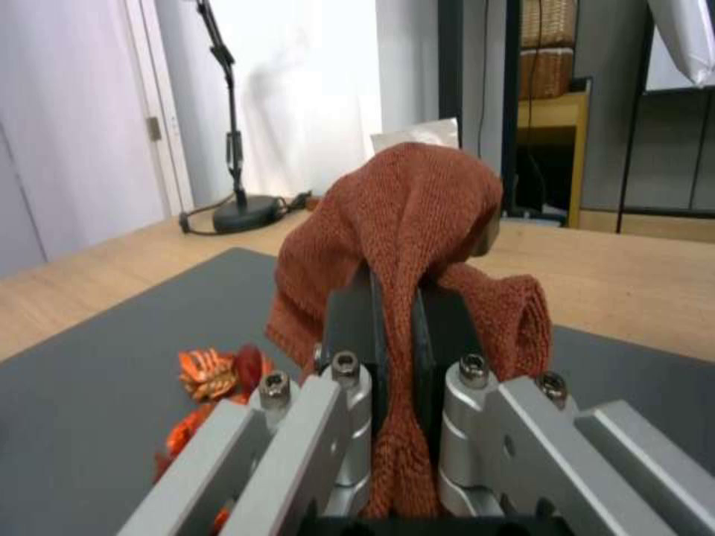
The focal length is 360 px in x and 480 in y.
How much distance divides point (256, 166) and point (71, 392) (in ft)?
2.246

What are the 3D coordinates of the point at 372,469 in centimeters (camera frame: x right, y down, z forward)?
(0.4, 3.9, 9.5)

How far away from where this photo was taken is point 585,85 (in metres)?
2.106

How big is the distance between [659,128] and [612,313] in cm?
238.1

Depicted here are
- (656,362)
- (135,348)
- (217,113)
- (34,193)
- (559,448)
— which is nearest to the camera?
(559,448)

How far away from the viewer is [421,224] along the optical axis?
5.10 inches

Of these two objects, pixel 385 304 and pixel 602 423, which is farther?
pixel 385 304

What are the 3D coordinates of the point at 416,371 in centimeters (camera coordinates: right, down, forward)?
(1.6, 2.0, 9.8)

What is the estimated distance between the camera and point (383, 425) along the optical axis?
9.8 cm

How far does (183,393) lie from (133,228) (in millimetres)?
711

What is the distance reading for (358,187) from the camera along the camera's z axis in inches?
5.83

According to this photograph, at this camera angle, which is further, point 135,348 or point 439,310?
point 135,348

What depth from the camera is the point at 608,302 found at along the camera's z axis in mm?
408

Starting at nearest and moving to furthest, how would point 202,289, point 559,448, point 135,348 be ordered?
point 559,448, point 135,348, point 202,289

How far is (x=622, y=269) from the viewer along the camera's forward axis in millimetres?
467

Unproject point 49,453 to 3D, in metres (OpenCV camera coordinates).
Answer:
(-0.258, 0.115, 0.304)

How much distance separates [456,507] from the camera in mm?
89

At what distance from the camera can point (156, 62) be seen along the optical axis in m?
0.909

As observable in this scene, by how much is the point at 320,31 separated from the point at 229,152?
0.897ft

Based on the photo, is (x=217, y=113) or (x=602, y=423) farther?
(x=217, y=113)

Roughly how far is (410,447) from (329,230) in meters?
0.077

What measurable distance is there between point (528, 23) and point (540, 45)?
108 millimetres

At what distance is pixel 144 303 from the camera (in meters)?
0.520
